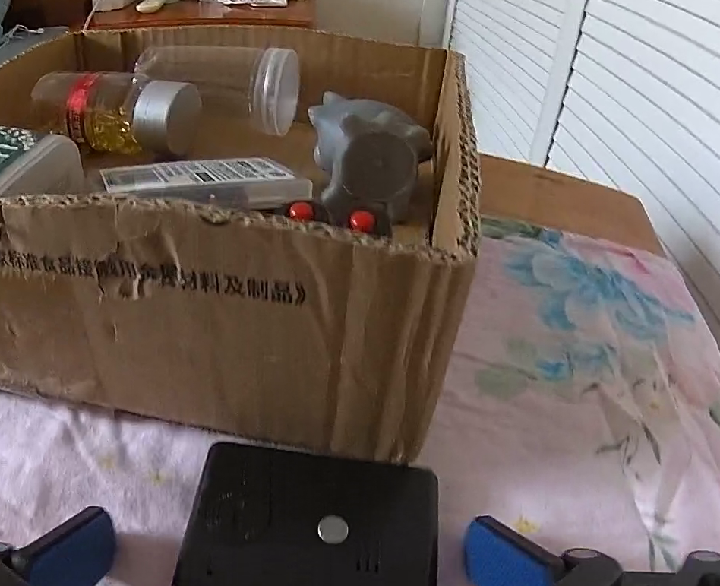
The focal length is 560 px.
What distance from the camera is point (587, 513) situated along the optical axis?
0.158 m

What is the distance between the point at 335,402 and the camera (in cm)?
14.6

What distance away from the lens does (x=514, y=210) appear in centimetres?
31.0

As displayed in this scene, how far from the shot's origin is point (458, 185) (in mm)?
154

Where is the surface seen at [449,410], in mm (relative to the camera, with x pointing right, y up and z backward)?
(30, -39, -187)

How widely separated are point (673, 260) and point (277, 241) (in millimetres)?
427

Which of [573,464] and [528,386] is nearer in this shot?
[573,464]

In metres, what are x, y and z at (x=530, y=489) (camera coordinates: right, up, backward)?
(0.055, -0.059, -0.164)

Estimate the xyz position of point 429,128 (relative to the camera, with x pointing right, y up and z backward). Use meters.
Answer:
(0.044, 0.102, -0.340)

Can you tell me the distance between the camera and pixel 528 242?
0.909 feet

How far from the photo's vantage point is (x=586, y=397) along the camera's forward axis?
0.197 m

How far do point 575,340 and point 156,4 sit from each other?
1.064 m

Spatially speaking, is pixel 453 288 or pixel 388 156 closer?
pixel 453 288

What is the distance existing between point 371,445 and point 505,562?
0.056 meters

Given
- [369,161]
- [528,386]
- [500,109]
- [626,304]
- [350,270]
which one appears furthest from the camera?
[500,109]

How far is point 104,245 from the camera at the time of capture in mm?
124

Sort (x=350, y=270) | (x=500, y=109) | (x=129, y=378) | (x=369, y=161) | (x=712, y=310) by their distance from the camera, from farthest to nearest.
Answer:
(x=500, y=109)
(x=712, y=310)
(x=369, y=161)
(x=129, y=378)
(x=350, y=270)

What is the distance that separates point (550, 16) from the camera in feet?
2.331

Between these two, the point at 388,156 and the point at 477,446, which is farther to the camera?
the point at 388,156

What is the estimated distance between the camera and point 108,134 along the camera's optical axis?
0.868ft

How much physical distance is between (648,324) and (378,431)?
0.513 ft

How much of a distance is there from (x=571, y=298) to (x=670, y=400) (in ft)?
0.213

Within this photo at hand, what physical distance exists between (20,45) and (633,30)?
3.345 ft
